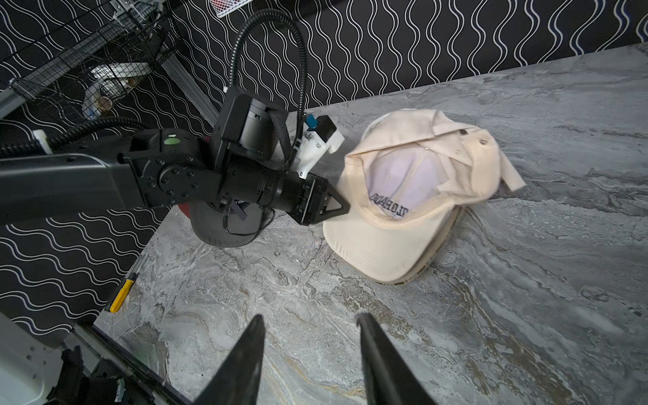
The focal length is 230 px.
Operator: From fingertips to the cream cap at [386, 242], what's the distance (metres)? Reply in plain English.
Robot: About 0.227 m.
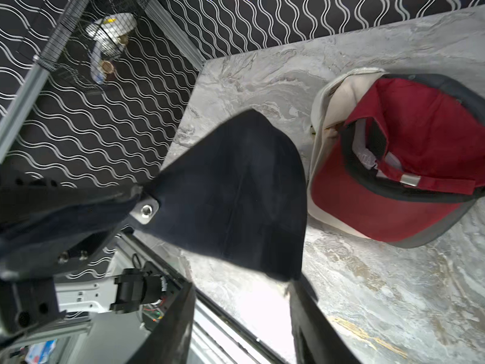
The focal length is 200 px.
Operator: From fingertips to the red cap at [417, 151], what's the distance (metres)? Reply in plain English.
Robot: About 0.360 m.
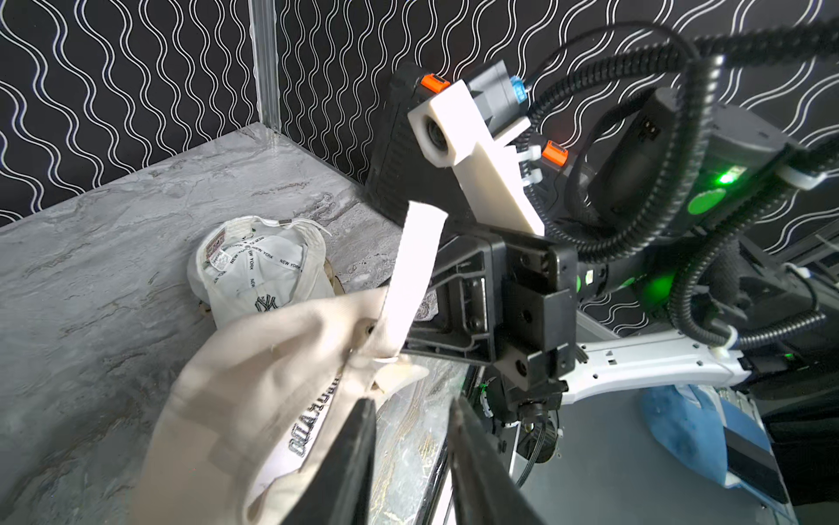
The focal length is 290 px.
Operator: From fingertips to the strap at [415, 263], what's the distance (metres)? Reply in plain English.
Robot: About 0.052 m.
